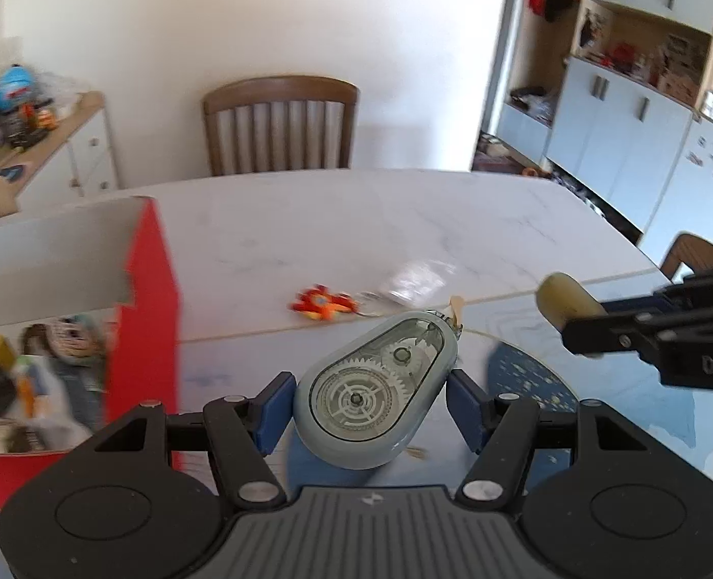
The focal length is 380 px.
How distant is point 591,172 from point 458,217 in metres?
2.15

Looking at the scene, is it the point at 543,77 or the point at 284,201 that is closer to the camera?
the point at 284,201

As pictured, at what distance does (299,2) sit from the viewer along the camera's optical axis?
859 millimetres

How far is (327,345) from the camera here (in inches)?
12.30

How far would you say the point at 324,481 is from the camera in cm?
22.6

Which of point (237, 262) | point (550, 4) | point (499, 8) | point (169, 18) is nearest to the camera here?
point (237, 262)

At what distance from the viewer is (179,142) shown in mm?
1039

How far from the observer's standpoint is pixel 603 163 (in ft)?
6.23

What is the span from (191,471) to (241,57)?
3.564 ft

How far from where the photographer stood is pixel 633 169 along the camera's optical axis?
1694mm

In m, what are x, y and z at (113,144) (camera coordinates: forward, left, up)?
(0.959, 0.765, 0.451)

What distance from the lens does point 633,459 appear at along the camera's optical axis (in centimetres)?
5.6

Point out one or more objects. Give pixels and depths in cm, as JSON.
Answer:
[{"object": "worktop", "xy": [355, 223], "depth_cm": 45.1}, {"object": "red box", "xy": [146, 326], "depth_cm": 21.5}, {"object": "tape dispenser", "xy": [376, 392], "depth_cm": 14.9}]

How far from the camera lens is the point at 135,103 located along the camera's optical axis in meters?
0.91

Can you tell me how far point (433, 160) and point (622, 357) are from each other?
1.18m

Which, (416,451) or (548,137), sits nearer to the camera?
(416,451)

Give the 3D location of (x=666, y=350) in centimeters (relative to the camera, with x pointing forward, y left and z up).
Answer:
(10.4, -11.3, -2.3)

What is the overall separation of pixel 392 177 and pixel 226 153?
2.285 feet
